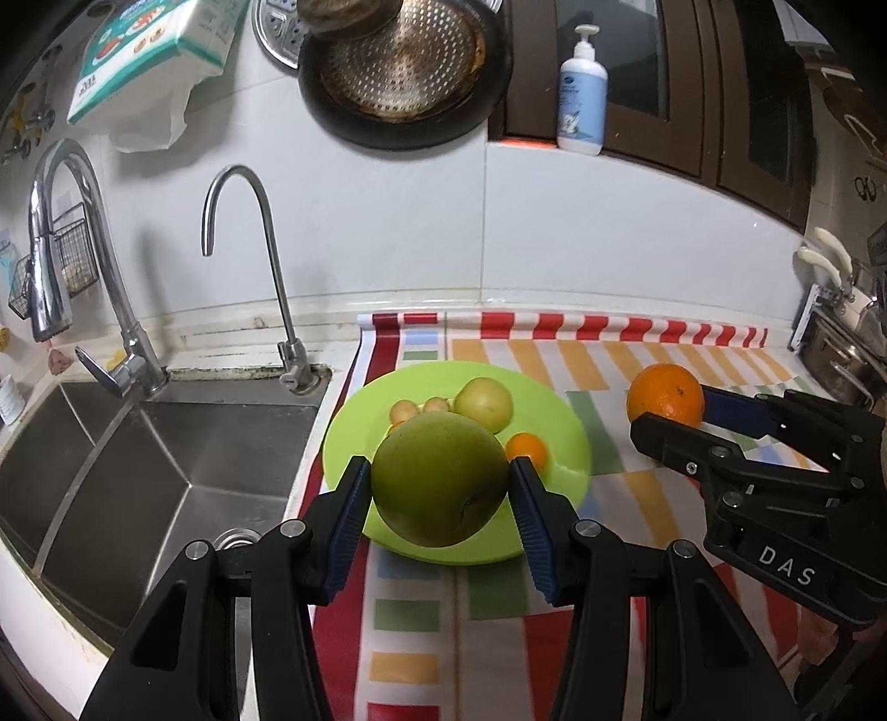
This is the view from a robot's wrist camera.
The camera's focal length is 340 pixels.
Were this image turned on its side counterclockwise, would the large green fruit located at column 438, row 476 be shown above or below the soap bottle located at column 574, row 131? Answer: below
If a printer prints this photo starting from its bottom edge, which of the soap bottle located at column 574, row 131 or the large green fruit located at column 438, row 476 gets printed first? Answer: the large green fruit
Applying a synthetic depth-of-field filter focused right near the lens, which would lose more detail, the soap bottle located at column 574, row 131 or the large green fruit located at column 438, row 476? Answer: the soap bottle
If crop_x is updated from the large green fruit located at column 438, row 476's center x to the soap bottle located at column 574, row 131's center x, does the crop move toward the left or right? Answer: right
